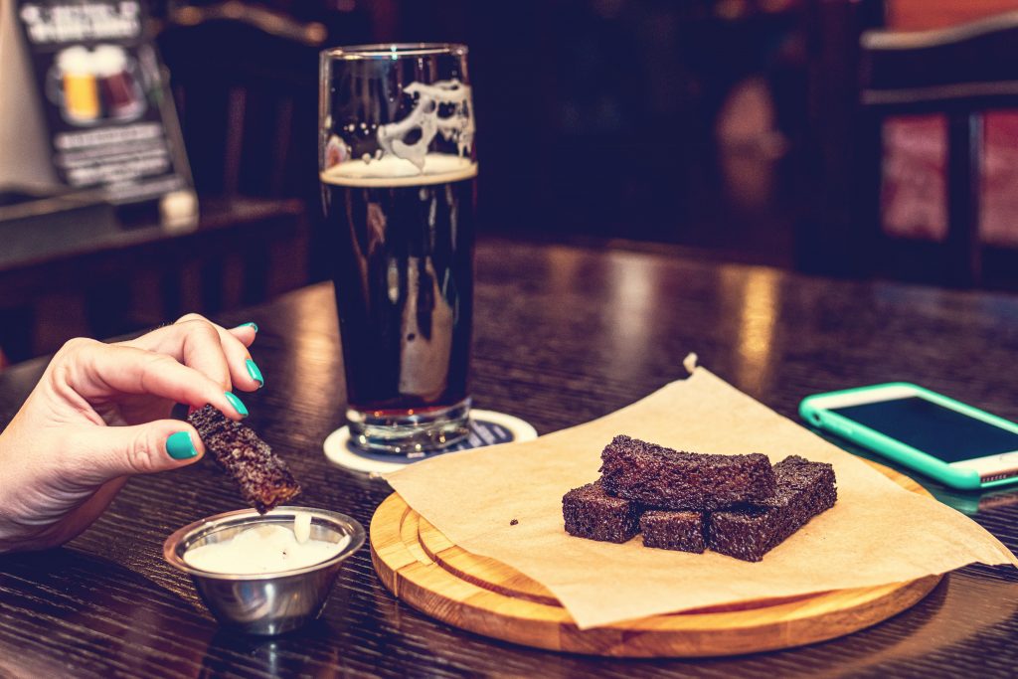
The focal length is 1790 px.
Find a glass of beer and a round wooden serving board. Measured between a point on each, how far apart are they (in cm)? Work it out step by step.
Glass of beer: pixel (401, 237), depth ≈ 87.3 cm
Round wooden serving board: pixel (655, 635), depth ≈ 65.9 cm
Gap across the image ≈ 19.1 cm
Depth gap = 87.3 - 65.9 = 21.4 cm
Distance = √(gap across the image² + depth gap²) = √(19.1² + 21.4²) = 28.7 cm
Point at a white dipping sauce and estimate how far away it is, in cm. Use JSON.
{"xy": [265, 549], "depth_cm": 70.2}
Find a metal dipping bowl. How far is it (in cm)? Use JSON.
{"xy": [264, 589], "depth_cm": 67.4}
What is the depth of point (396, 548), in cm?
73.8
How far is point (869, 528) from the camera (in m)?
0.737
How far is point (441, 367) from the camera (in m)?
0.899
